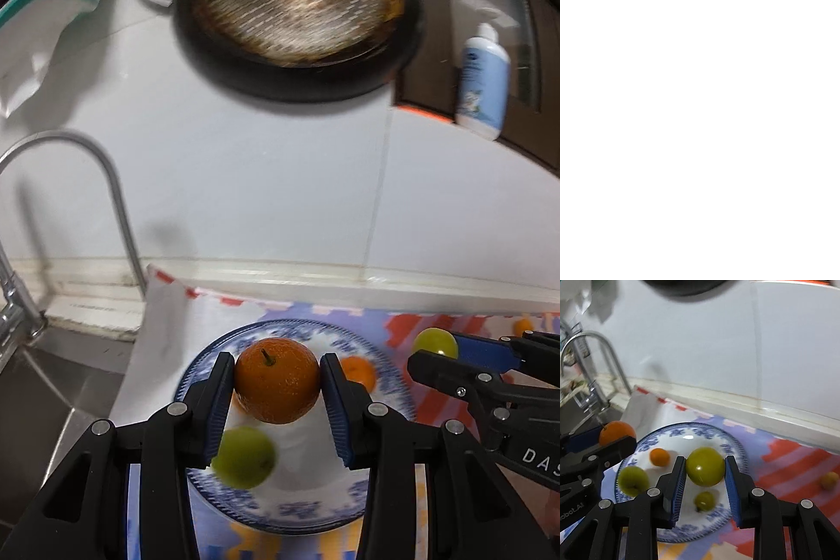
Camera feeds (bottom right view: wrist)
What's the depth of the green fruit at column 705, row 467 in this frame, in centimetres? 10.8 cm or so.
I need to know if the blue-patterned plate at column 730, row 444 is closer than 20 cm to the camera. no
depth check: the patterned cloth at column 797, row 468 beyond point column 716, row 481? yes
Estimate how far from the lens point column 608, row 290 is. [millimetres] 270 mm, roughly.
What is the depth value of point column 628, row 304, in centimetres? Its depth is about 27.3 cm.
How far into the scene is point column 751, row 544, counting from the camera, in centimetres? It's about 15.5 cm away.
